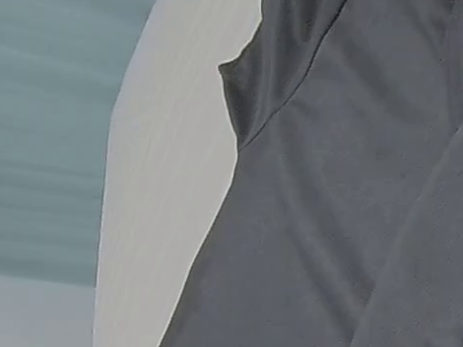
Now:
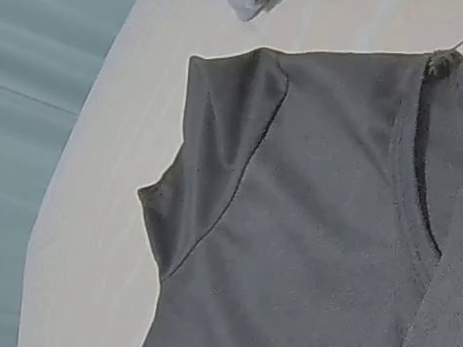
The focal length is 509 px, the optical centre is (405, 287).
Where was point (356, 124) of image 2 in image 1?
[418, 11]
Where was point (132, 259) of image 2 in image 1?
[213, 129]
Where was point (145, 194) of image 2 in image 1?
[225, 69]
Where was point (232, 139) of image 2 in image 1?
[308, 19]
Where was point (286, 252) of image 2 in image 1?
[351, 126]
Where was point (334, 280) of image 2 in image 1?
[391, 152]
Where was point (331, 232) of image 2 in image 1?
[391, 109]
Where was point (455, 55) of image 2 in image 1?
out of view
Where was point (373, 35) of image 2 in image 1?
out of view
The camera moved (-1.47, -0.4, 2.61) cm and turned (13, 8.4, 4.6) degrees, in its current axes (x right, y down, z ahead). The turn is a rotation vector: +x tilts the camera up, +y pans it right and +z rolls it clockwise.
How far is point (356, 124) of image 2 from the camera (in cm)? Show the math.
Match in image 1: (418, 11)
Lens distortion: too large to triangulate
Depth ≈ 21.6 cm
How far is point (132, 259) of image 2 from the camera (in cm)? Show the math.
Match in image 1: (213, 129)
Lens distortion: too large to triangulate
Depth ≈ 43.4 cm
